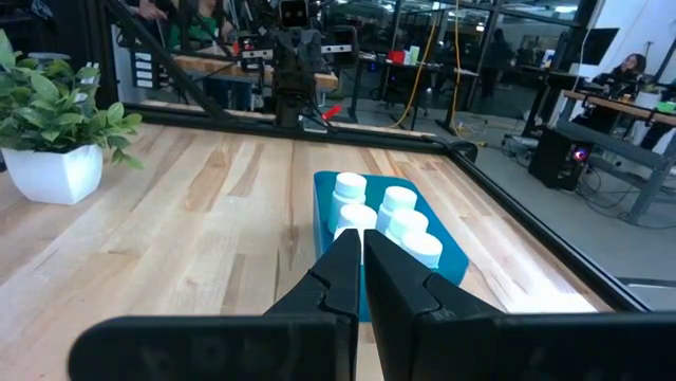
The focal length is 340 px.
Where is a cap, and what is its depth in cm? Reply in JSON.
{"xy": [351, 181], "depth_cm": 38.2}
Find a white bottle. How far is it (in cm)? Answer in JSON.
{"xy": [399, 199], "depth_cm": 37.4}
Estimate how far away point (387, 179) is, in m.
0.433
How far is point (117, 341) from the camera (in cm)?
3.3
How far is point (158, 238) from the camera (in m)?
0.366
